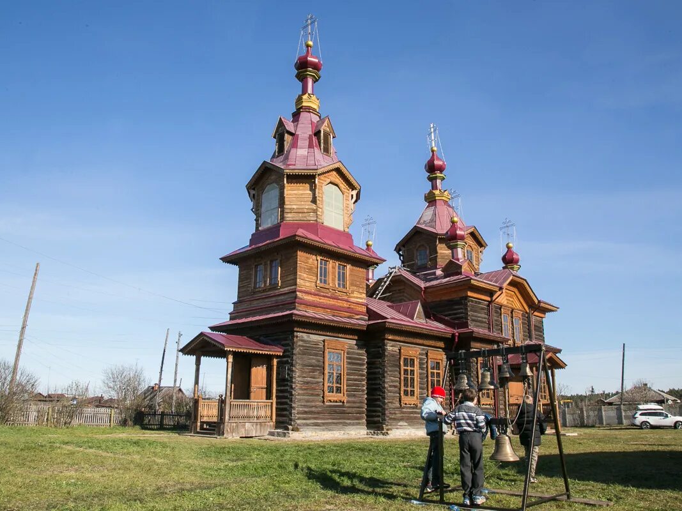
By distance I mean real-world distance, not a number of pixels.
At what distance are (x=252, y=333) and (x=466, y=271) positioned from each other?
45.7ft

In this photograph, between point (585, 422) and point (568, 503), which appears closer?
point (568, 503)

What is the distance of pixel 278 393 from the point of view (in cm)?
2177

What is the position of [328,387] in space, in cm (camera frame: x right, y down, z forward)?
(-46, 500, 2242)

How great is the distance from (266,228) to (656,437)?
1891 centimetres

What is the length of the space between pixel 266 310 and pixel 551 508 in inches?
659

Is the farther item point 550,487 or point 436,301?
point 436,301

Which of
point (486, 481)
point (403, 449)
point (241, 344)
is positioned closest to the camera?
point (486, 481)

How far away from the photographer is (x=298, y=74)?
2850 cm

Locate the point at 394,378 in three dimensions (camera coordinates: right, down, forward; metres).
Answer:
(2.17, 4.96, 23.84)

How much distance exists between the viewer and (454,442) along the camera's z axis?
18.6m

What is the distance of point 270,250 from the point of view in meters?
23.7

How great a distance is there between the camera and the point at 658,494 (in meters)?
8.77

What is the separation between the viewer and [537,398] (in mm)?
8119

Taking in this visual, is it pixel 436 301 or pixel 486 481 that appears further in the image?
pixel 436 301

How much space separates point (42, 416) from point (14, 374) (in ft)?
22.1

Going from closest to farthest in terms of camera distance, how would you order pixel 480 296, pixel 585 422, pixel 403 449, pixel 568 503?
pixel 568 503
pixel 403 449
pixel 480 296
pixel 585 422

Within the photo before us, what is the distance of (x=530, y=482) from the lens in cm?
941

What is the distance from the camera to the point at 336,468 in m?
11.0

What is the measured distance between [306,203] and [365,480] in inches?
630

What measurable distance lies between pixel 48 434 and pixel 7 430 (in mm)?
2599

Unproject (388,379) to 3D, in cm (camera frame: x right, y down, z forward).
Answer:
(191, 496, 2358)

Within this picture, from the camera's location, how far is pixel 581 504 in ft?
25.8
